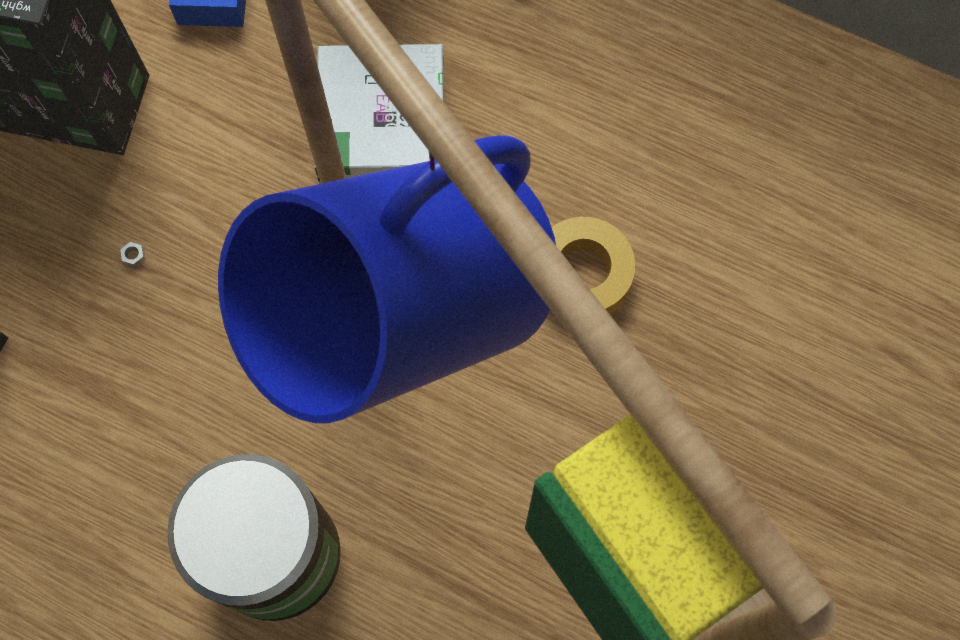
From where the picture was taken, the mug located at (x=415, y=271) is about 43.6 cm away.
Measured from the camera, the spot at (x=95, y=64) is 72.9 cm away.
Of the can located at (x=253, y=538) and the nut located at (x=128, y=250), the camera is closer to the can.
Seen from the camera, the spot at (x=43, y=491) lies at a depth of 73.9 cm.
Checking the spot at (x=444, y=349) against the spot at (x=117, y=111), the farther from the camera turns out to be the spot at (x=117, y=111).
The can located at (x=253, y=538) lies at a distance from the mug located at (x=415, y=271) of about 23.9 cm.
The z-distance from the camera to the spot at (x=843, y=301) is 77.2 cm.
